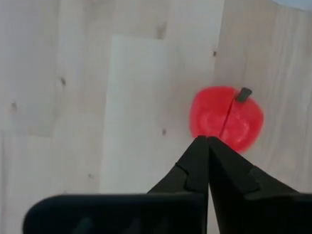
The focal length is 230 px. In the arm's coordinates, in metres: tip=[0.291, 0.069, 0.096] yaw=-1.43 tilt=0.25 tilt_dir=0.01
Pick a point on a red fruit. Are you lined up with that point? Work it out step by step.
Red fruit: pixel (226, 117)
Going straight down, the gripper lands at: (199, 125)
Gap right in the image ≈ 0.019 m
Gap up in the image ≈ 0.006 m
Image right, in the arm's axes = (cos(yaw), sin(yaw)) = (cos(-1.43), sin(-1.43)) = (0.140, -0.990)
Image up, in the arm's axes = (-sin(yaw), cos(yaw)) = (0.990, 0.140)
Move = gap right × image right + gap up × image up = 0.019 × (0.140, -0.990) + 0.006 × (0.990, 0.140) = (0.009, -0.018) m
Target = tip + move = (0.291, 0.069) + (0.009, -0.018) = (0.300, 0.051) m
Distance to move = √(0.009² + (-0.018)²) = 0.02012 m
Lined up (within 0.02 m)? 0.02012 ≥ 0.02, so no
